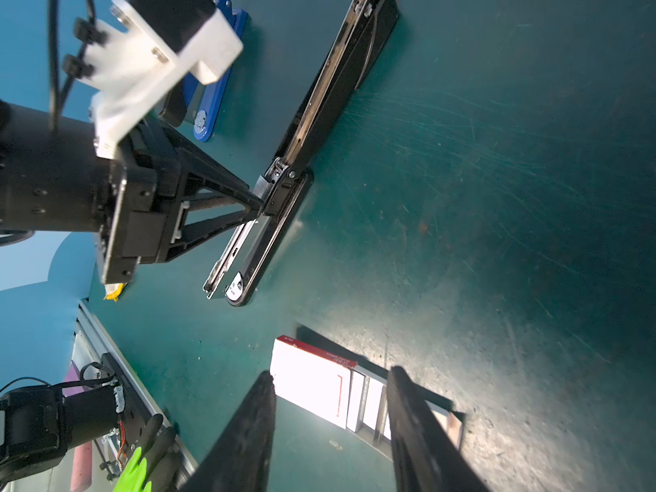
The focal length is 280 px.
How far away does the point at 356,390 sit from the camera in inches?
7.70

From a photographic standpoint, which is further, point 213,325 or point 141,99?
point 213,325

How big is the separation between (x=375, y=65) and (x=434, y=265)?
149 millimetres

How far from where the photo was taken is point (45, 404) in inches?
14.27

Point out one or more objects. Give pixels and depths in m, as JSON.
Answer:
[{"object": "staple box", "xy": [312, 382], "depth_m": 0.210}]

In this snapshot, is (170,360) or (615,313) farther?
(170,360)

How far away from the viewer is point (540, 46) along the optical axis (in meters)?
0.147

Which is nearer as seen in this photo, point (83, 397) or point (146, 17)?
point (146, 17)

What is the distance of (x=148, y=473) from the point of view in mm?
330

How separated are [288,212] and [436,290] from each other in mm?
134

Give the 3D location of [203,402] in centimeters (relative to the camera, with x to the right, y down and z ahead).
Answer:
(-14.0, 16.2, 32.0)

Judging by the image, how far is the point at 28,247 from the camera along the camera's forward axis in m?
0.540

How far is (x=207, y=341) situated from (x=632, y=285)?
1.137 feet

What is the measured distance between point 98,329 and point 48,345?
0.181m

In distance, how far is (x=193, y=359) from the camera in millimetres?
336

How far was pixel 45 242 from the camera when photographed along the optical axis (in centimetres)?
55.6

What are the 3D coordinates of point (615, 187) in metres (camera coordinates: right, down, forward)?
(0.136, -0.026, 0.130)

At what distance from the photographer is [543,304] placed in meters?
0.145
